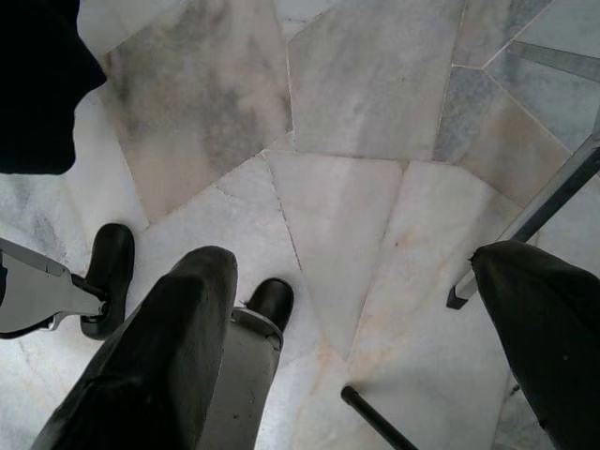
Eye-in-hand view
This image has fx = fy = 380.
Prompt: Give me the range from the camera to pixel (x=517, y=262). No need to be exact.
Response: 83 millimetres

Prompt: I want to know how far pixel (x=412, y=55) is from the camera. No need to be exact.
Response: 650 millimetres

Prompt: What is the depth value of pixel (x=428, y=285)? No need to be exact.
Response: 625 millimetres

